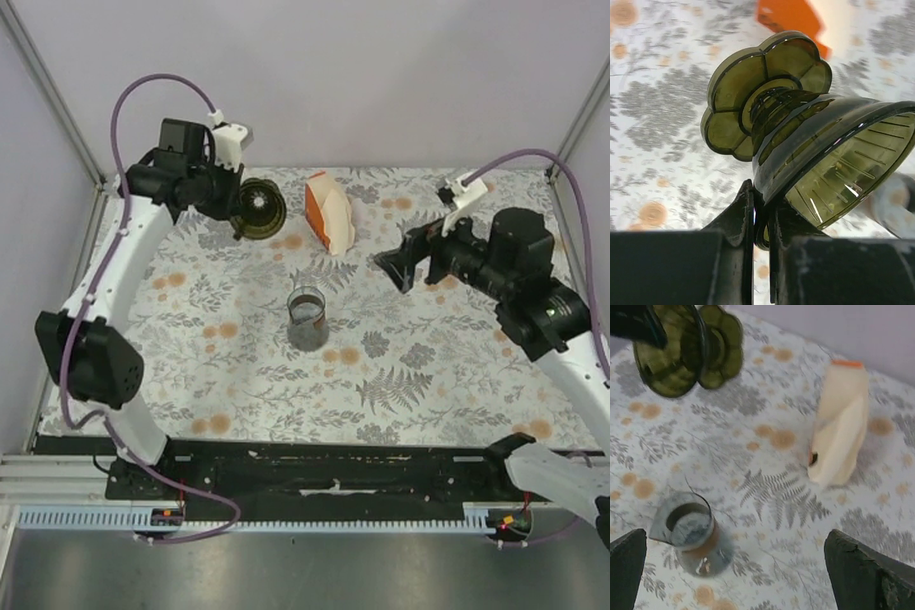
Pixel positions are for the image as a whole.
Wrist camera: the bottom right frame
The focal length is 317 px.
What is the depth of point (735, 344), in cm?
35.8
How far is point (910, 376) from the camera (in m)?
0.580
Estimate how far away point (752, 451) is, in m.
0.570
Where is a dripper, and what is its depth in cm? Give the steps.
Location: (670, 373)
Edges: (633, 351), (742, 351)
Span in pixels = 742 - 633 = 109 px
Physical span ≈ 12.2 cm
Depth = focal length · physical span / span in pixels = 317 · 12.2 / 109 = 35.5 cm
